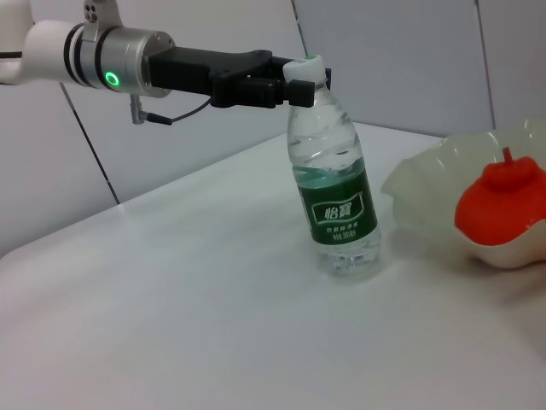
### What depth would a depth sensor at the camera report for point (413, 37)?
Approximately 662 mm.

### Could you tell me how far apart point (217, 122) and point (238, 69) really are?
roughly 512 mm

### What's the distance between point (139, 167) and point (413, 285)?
~574 mm

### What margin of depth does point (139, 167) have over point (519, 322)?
Just about 514 mm.

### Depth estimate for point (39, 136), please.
Roughly 790 mm from the viewpoint.

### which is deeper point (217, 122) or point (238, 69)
Point (217, 122) is more distant.

